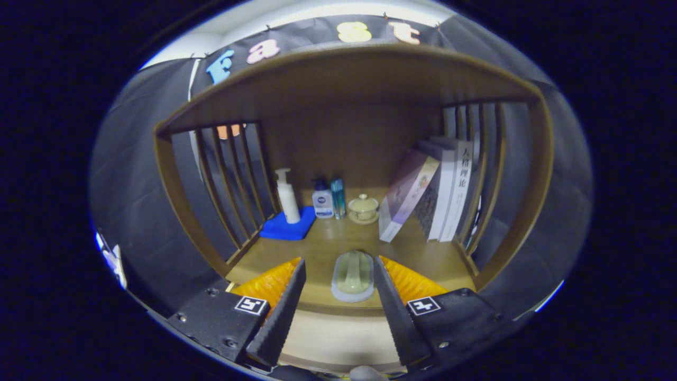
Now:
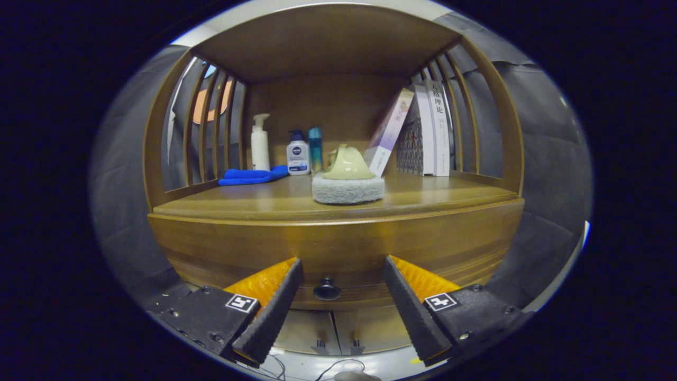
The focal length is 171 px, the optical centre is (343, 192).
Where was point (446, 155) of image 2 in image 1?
[453, 227]
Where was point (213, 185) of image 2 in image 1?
[256, 239]
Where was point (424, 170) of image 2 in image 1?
[429, 237]
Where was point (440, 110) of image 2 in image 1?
[463, 183]
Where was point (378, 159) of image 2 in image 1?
[389, 231]
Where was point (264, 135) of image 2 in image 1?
[289, 191]
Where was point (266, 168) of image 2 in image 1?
[297, 218]
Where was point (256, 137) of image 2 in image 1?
[282, 191]
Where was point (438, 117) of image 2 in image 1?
[457, 192]
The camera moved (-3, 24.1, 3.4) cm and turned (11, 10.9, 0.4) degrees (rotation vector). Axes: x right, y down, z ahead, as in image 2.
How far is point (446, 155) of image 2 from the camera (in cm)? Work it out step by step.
In image 1: (453, 227)
Lens distortion: too large to triangulate
Estimated depth ~ 30.5 cm
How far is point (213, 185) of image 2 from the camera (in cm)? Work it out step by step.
In image 1: (256, 239)
Lens distortion: too large to triangulate
Estimated depth ~ 30.0 cm
